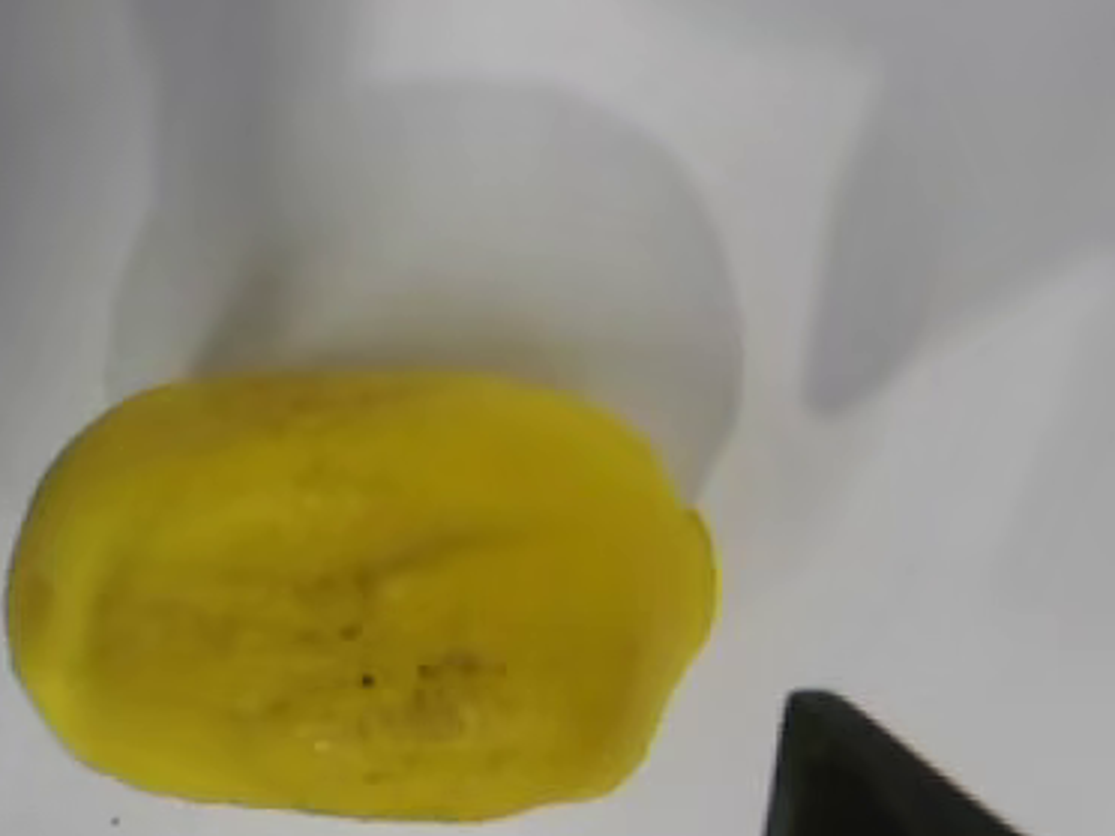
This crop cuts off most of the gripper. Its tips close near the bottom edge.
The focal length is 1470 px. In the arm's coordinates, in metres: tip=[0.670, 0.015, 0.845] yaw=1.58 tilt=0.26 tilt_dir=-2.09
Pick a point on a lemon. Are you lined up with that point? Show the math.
Lemon: at (364, 588)
Going straight down, the gripper lands at: (371, 761)
Gap right in the picture ≈ -0.002 m
Gap up in the picture ≈ 0.015 m
Picture right, in the arm's axes = (cos(yaw), sin(yaw)) = (cos(1.58), sin(1.58)) = (-0.009, 1.000)
Picture up, in the arm's axes = (-sin(yaw), cos(yaw)) = (-1.000, -0.009)
Move = gap right × picture right + gap up × picture up = -0.002 × (-0.009, 1.000) + 0.015 × (-1.000, -0.009) = (-0.015, -0.002) m
Target = tip + move = (0.670, 0.015) + (-0.015, -0.002) = (0.655, 0.013) m
Distance to move = √((-0.015)² + (-0.002)²) = 0.015 m
Lined up (within 0.02 m)? 0.015 < 0.02, so yes
